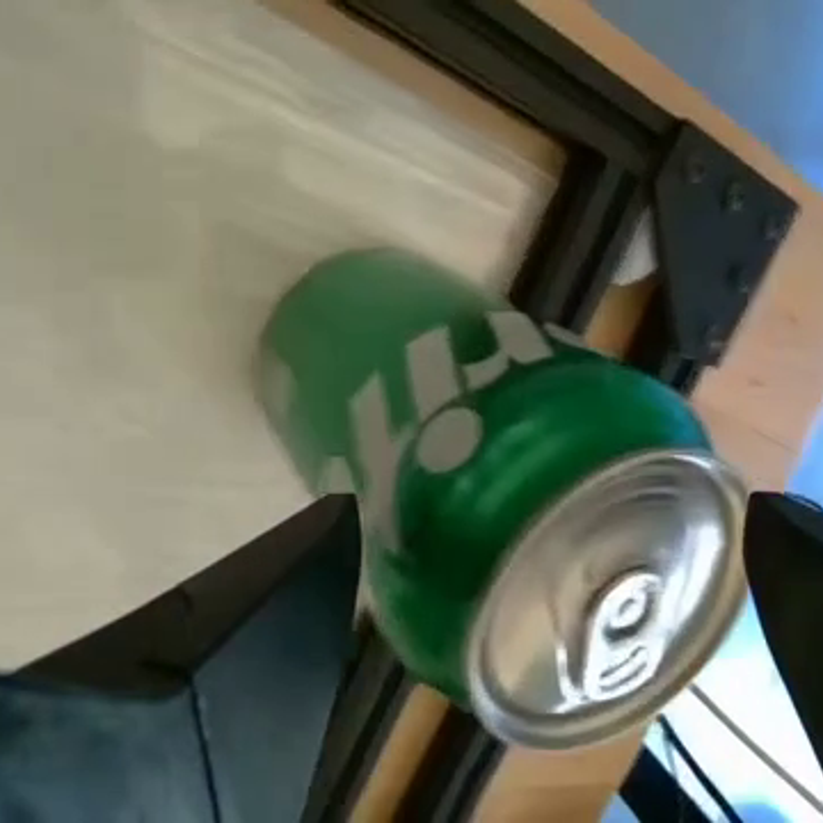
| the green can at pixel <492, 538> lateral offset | 1.0 centimetres to the left. |
